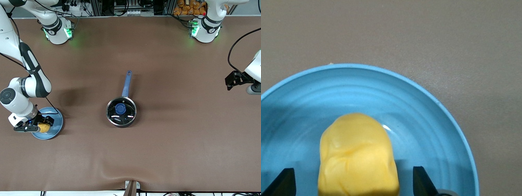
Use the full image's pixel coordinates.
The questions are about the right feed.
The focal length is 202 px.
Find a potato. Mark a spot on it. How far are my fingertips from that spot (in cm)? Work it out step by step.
Where the fingertips would meet: at (354, 175), depth: about 16.4 cm
Potato: at (358, 168), depth: about 11.6 cm
Forward = object depth - fingertip depth = 11.6 - 16.4 = -4.8 cm
Right of the fingertips: about 0.5 cm
Down from the fingertips: about -2.2 cm
Total distance = sqrt(forward^2 + right^2 + down^2) = sqrt((-4.8)^2 + 0.5^2 + (-2.2)^2) = 5.3 cm
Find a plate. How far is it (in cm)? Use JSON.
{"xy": [278, 117], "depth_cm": 15.8}
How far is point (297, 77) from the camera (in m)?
0.148
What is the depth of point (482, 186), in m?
0.170
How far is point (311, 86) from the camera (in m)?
0.157
